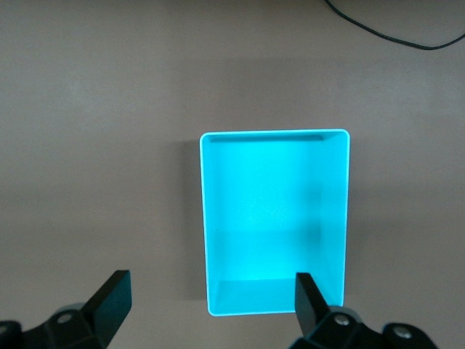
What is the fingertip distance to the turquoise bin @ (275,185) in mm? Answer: 399 millimetres.
